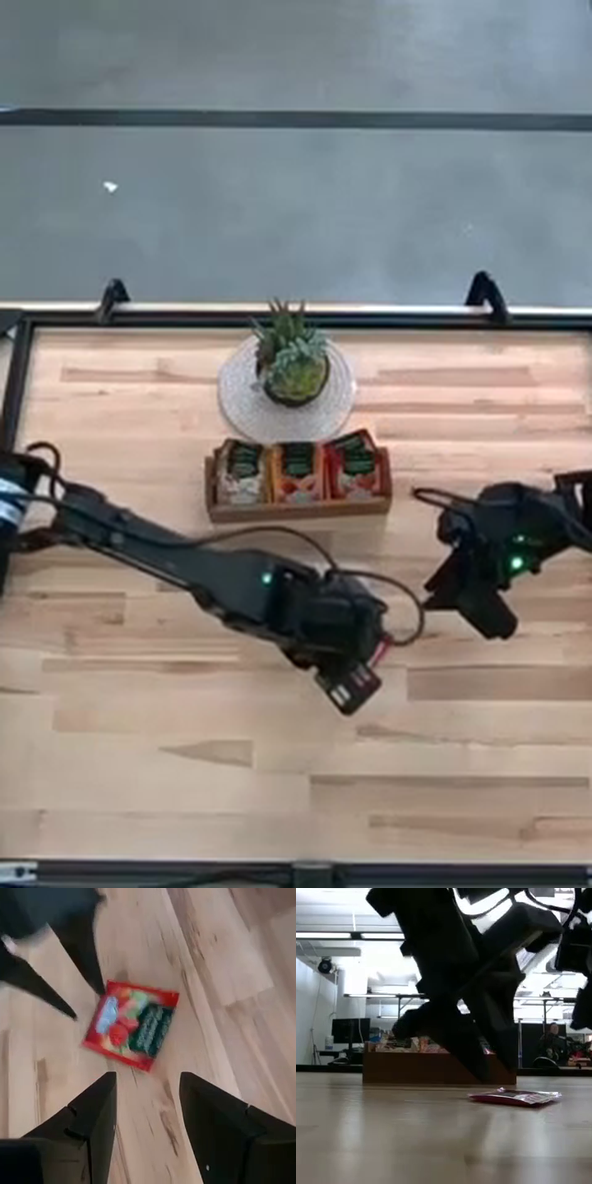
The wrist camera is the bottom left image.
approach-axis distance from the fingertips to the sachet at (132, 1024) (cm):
11.2
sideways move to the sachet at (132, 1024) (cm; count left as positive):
+0.5
